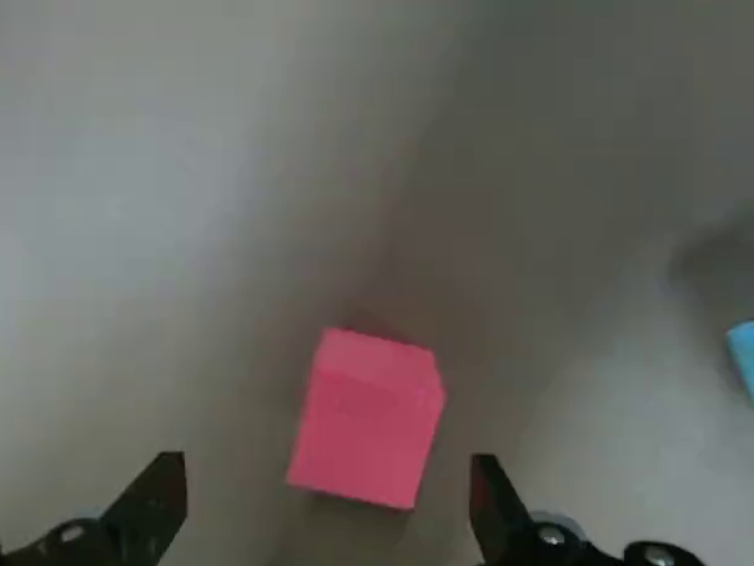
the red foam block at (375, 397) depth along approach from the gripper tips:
4.9 centimeters
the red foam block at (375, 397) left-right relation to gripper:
right
